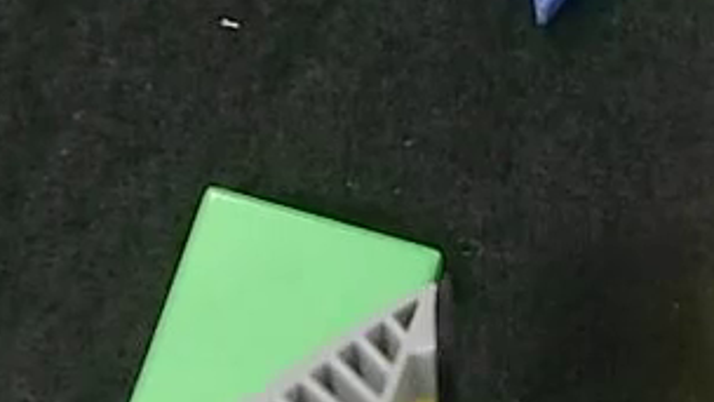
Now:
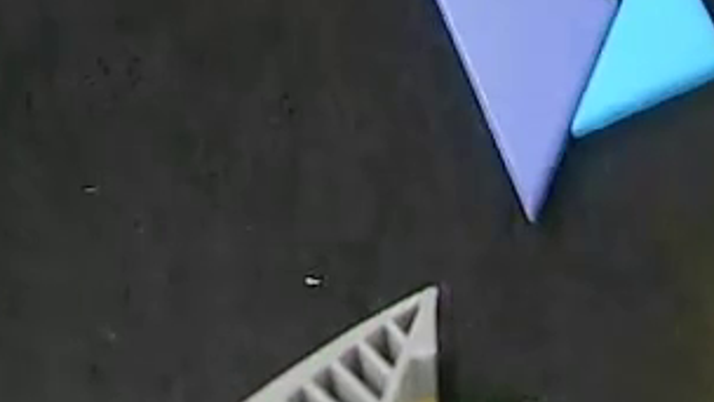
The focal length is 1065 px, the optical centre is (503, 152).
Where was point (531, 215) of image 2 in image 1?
[542, 17]
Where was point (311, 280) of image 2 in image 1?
[227, 22]
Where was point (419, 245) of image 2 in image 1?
[384, 17]
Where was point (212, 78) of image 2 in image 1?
out of view
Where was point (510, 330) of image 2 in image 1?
[474, 151]
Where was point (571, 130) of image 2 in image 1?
out of view
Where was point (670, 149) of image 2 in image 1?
out of view
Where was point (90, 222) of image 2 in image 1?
out of view
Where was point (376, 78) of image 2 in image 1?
out of view
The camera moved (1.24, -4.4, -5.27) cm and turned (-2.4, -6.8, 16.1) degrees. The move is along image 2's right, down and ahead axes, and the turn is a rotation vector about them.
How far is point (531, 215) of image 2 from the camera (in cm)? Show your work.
Same point in image 1: (542, 17)
Lens distortion: small
With the camera's turn undone = (542, 17) rotated by (2.4, 6.8, -16.1) degrees = (623, -53)
Shift in y = -53 - 215 = -268 px
Pixels from centre = -53 - 152 = -205 px
Depth = (focal length * move down - pixels from centre * move ahead) / shift = (1065 * (-4.4) - (-205) * (-5.27)) / (-268) = (-4686 - 1080.35) / (-268) = -5766.35 / (-268) = 21.5 cm
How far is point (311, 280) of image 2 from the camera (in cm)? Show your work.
Same point in image 1: (227, 22)
Lens distortion: small
With the camera's turn undone = (227, 22) rotated by (2.4, 6.8, -16.1) degrees = (325, 44)
Shift in y = 44 - 280 = -236 px
Pixels from centre = 44 - 152 = -108 px
Depth = (focal length * move down - pixels from centre * move ahead) / shift = (1065 * (-4.4) - (-108) * (-5.27)) / (-236) = (-4686 - 569.16) / (-236) = -5255.16 / (-236) = 22.3 cm
